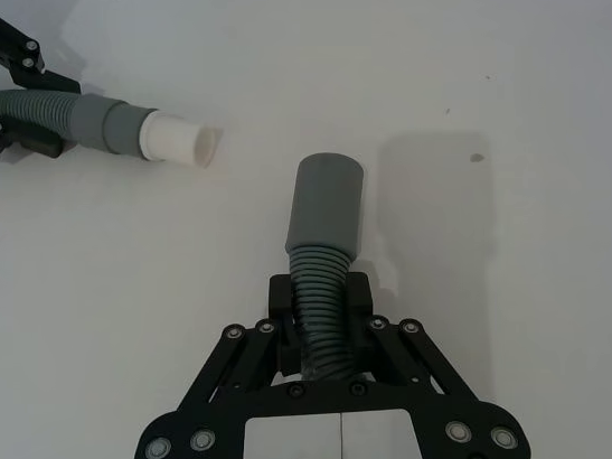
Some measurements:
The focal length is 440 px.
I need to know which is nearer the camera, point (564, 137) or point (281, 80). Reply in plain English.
Point (564, 137).
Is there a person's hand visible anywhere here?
No, there is no hand in view.
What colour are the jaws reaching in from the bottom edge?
The jaws are black.
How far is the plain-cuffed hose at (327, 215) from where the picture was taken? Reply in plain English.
About 17.0 cm.
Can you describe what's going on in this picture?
A black gripper at the bottom holds a grey ribbed hose with a smooth cuff on its end. At the upper left, another grey ribbed hose, with a white tip, sits between black gripper-like parts. Behind them is a pale, mostly bare surface with a few dark specks.
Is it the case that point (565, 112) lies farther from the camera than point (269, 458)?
Yes
